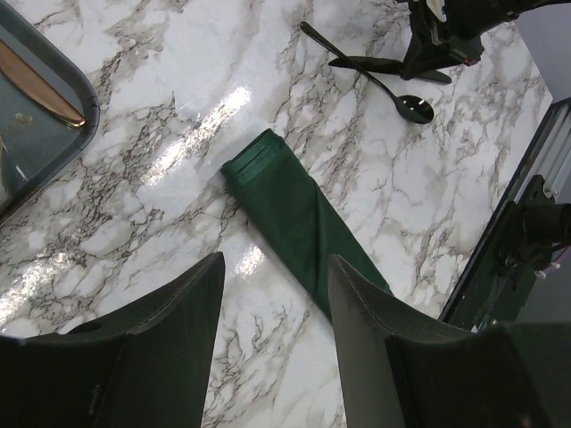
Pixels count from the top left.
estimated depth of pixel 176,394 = 8.8 cm
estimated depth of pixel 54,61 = 26.4 cm
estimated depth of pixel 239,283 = 33.7 cm
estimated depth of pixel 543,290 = 60.4 cm
